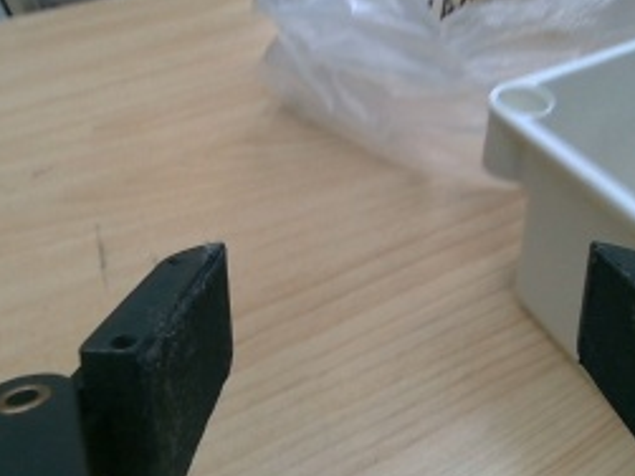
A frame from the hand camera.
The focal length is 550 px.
> What's the camera depth reading for the spot at pixel (628, 153) in centimeters? Round it.
21 cm
> the spot at pixel (431, 92) further than 11 cm from cam
Write 1 for yes and 0 for no.
1
> In the actual world, the spot at pixel (137, 365) is how far from the spot at pixel (573, 89) in centimeters? Round it.
17 cm
> Could you estimate how far the spot at pixel (142, 439) is from the camera in centimeters? Round it.
7 cm
> The spot at pixel (18, 358) is it farther from camera than the spot at pixel (411, 446)? Write 1 for yes and 0 for no.
1
